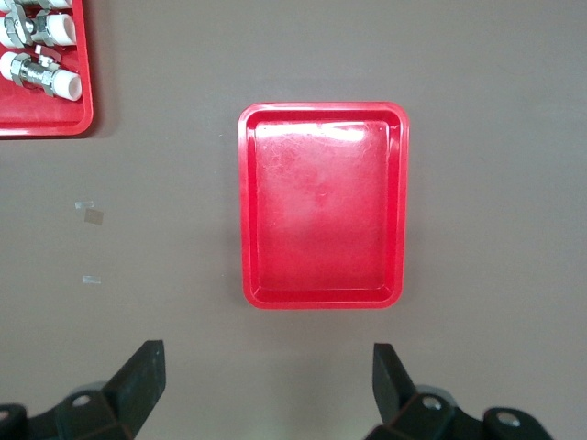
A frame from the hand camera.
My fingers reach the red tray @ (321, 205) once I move 0.058 m to the right, 0.036 m up and 0.436 m forward.
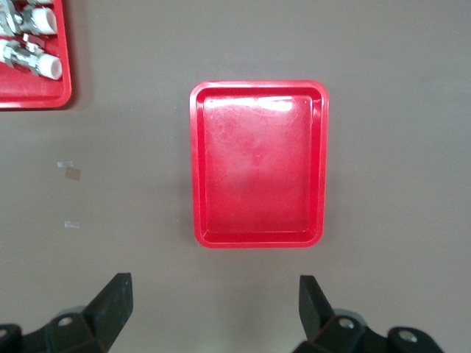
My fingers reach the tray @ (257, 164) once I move 0.057 m to the right, 0.038 m up and 0.430 m forward.
